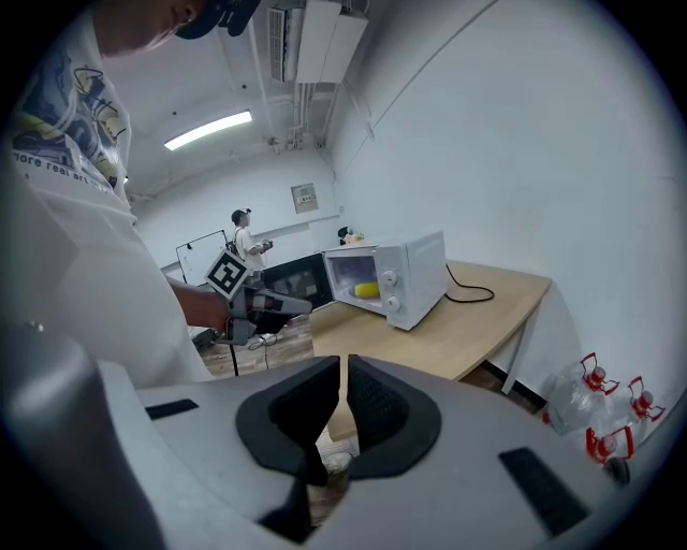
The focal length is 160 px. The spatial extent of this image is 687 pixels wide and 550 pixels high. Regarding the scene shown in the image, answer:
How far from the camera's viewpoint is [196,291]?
237 mm

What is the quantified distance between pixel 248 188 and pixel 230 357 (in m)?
2.87

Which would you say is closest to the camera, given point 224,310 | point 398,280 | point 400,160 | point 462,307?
point 224,310

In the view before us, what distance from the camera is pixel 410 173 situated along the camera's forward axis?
114.0 centimetres

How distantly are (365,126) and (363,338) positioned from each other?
2069 millimetres

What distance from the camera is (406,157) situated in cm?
111.2

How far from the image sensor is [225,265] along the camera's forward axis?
0.23 m

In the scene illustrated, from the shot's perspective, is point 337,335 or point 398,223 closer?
point 337,335

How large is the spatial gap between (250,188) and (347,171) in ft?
6.12

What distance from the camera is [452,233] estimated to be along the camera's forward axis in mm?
960

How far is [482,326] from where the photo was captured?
0.36 meters

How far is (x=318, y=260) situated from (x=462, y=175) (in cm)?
95.2

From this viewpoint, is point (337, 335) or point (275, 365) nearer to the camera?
point (337, 335)

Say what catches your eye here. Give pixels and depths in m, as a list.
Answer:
- yellow corn (367, 289): 0.600 m

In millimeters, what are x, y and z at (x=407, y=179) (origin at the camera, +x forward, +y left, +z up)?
(1203, -524, 803)

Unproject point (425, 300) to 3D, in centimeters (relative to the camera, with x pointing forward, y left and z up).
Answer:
(46.0, -24.4, -7.5)

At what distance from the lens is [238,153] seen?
89.05 inches

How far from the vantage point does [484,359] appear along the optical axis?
279 mm
